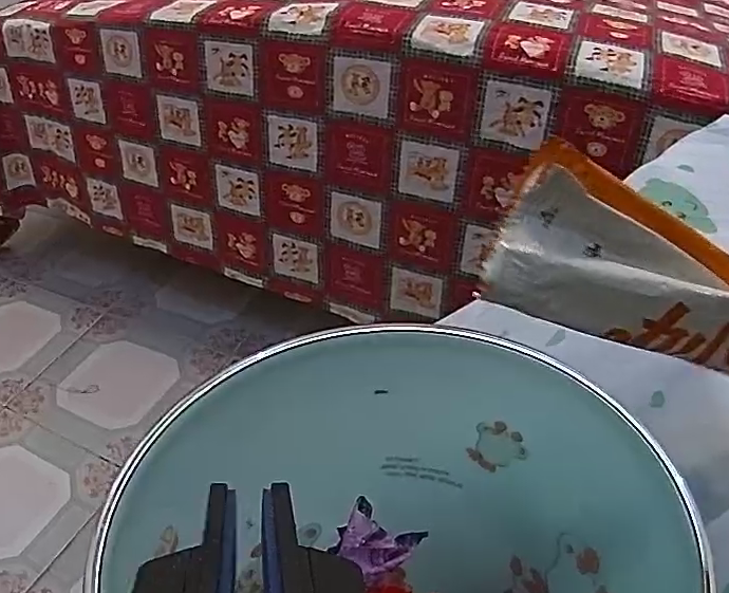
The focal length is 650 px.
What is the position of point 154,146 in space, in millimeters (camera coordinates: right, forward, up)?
(-326, 982, 243)

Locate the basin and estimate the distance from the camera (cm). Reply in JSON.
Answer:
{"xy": [561, 411], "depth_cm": 27.8}

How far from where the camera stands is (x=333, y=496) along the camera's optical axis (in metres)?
0.33

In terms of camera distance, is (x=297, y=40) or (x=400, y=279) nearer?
(x=297, y=40)

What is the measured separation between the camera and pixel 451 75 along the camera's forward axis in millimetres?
730

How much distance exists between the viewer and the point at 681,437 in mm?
258

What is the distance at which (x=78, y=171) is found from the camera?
1.09 m

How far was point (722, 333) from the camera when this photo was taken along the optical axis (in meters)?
0.16

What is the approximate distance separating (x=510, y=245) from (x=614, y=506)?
0.517ft

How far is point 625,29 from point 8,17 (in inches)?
39.65

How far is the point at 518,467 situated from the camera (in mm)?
306

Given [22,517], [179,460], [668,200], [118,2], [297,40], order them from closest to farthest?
[179,460] < [668,200] < [297,40] < [22,517] < [118,2]

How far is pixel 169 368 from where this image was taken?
1.12 meters

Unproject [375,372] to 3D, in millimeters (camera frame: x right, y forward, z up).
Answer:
(5, 300, -35)

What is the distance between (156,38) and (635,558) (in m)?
0.88

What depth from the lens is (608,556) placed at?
0.859 feet

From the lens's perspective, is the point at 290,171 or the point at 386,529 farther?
the point at 290,171

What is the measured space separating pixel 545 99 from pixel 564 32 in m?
0.10
